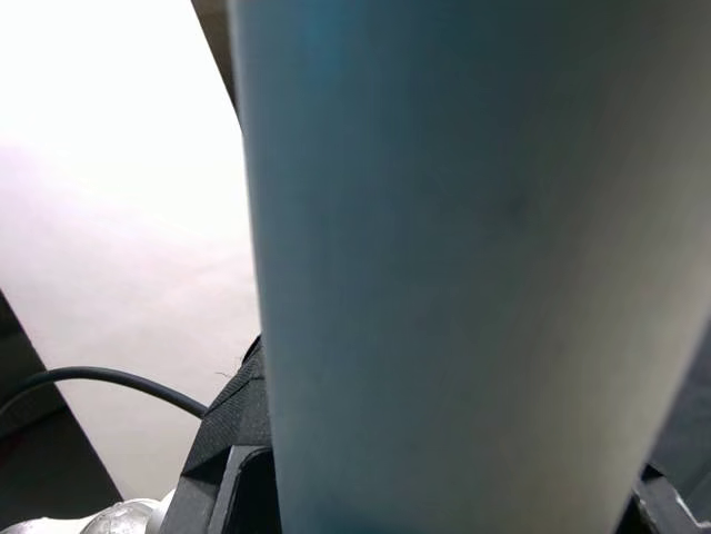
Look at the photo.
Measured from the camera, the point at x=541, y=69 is 37 millimeters away.
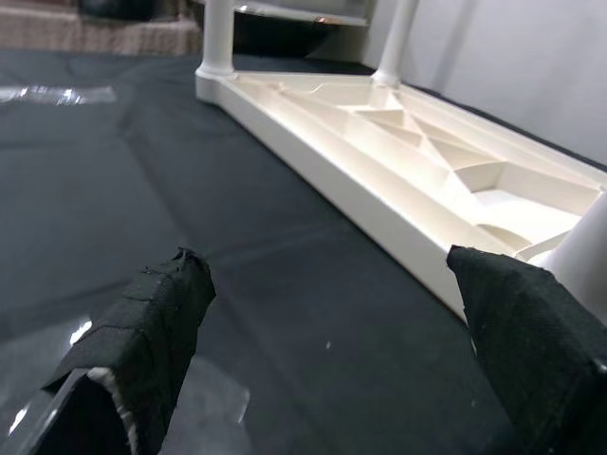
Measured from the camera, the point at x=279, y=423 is 166 millimeters away.
